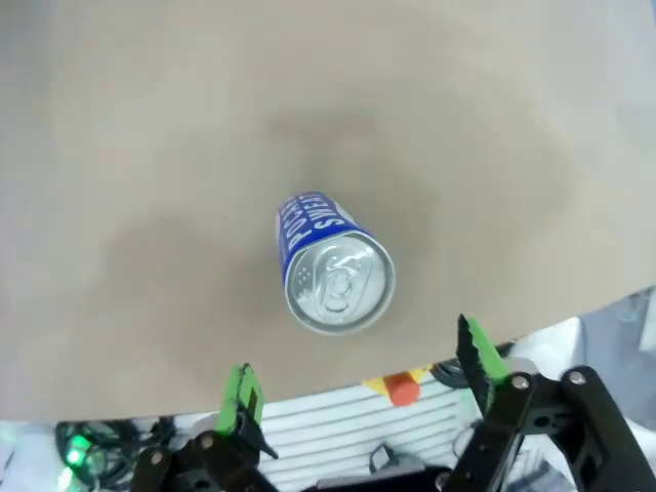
<question>Is the surface at (509,291) farther from the camera than the surface at (38,186), or is it the other way around?</question>
<answer>surface at (509,291)</answer>
<question>Is the surface at (305,62) farther from the camera than the surface at (404,474), or is it the other way around?</question>
<answer>surface at (305,62)</answer>
<question>Range to the surface at (35,202) (mm)? Just the number.</question>
<answer>249</answer>
<question>What distance is the surface at (110,75) from the camera at (mm)? Just the number.</question>
<answer>234</answer>
<question>What depth would a depth sensor at the camera report for the surface at (134,28) (mm)? Just the number.</question>
<answer>226</answer>
